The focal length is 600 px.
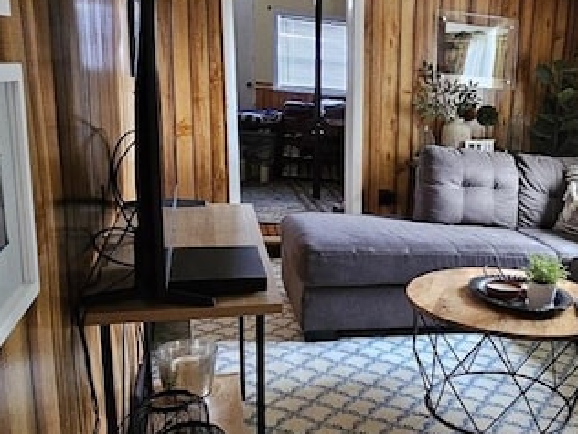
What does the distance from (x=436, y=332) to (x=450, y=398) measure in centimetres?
65

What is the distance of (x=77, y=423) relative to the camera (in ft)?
4.68

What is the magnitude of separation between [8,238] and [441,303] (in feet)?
5.74

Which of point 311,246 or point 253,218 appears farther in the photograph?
point 311,246

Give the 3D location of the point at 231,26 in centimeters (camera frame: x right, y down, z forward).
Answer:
(-35, -125, 415)

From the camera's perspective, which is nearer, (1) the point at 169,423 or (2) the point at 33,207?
(2) the point at 33,207

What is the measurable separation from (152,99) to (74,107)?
286 millimetres

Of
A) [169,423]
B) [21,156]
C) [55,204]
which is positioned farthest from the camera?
[169,423]

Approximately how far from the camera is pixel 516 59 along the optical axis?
471 centimetres

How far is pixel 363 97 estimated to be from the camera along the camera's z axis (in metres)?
4.47

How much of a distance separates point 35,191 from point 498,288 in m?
1.84

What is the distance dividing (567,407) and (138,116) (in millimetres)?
2225

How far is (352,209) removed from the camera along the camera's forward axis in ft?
15.1

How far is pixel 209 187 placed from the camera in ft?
14.1

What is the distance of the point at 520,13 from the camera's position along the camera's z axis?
464cm

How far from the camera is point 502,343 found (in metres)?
3.15

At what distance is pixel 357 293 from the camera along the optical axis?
3182mm

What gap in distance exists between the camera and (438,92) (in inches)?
179

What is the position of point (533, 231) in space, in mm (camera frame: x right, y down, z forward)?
(1599, 94, 3746)

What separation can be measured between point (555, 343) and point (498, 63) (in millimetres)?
2494

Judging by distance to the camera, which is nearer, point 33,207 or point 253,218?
point 33,207

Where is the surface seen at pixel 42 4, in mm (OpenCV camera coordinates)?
(-442, -390, 1222)

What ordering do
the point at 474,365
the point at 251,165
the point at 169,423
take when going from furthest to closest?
the point at 251,165, the point at 474,365, the point at 169,423
